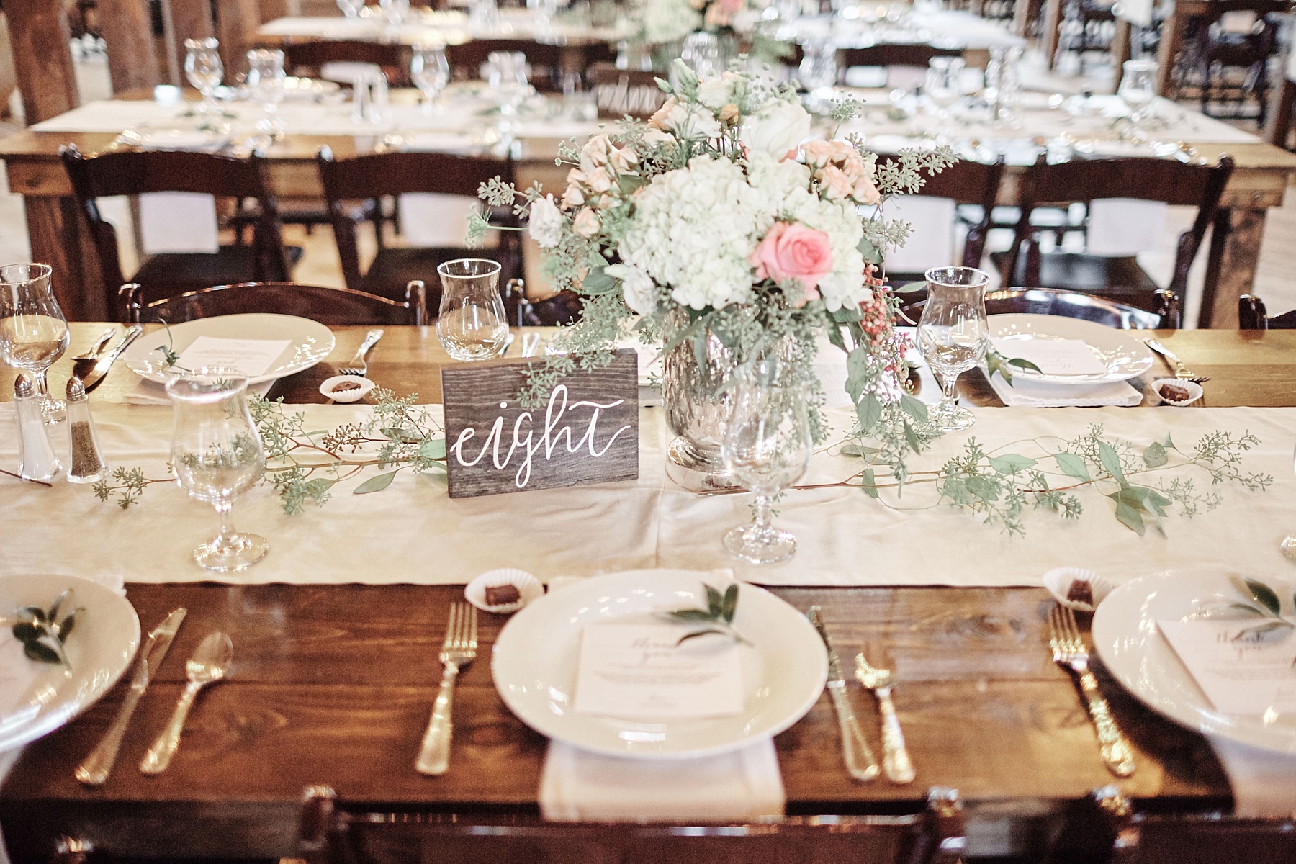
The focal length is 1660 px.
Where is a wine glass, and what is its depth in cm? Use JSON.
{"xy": [765, 455], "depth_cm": 145.9}
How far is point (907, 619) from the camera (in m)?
1.443
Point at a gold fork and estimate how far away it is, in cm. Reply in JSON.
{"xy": [445, 697], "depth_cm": 131.9}
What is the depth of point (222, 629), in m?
1.419
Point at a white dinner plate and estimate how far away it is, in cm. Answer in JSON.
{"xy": [639, 601], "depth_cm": 141.6}
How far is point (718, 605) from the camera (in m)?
1.390
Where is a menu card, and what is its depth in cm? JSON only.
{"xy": [656, 672], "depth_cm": 132.9}
